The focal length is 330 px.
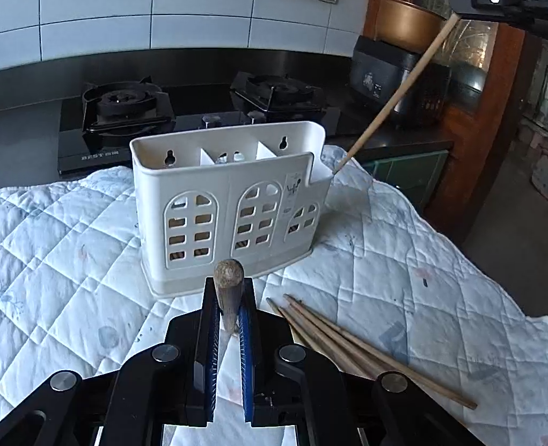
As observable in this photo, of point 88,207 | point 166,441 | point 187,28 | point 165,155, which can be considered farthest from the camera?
point 187,28

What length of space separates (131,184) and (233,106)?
46.9 cm

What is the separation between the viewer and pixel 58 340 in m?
0.237

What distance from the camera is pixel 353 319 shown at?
32.5 cm

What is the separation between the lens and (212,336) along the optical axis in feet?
0.297

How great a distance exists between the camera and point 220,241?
291 millimetres

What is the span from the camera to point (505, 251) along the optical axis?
1789 millimetres

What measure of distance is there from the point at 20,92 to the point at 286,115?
74.0 centimetres

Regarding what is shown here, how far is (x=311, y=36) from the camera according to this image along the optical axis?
107.0 centimetres

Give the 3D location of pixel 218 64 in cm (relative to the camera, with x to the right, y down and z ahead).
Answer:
(-16.5, -49.6, 94.1)

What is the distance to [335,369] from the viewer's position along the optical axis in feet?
0.247

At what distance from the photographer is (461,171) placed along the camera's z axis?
100.4 cm

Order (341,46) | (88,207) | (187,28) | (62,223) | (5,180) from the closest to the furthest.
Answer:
1. (62,223)
2. (88,207)
3. (5,180)
4. (187,28)
5. (341,46)

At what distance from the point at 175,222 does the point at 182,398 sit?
0.200 m

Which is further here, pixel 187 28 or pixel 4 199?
pixel 187 28

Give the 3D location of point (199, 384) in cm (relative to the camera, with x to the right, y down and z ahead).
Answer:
(-1.7, 4.0, 7.3)

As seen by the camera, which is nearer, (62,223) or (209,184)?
(209,184)

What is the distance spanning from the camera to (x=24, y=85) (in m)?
0.653

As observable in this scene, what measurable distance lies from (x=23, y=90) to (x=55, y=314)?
76.7 cm

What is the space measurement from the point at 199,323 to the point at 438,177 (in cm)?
115.4

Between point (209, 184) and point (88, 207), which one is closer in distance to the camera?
point (209, 184)

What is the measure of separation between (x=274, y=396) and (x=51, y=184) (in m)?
0.477

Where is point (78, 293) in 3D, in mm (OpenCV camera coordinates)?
(-190, 72, 280)
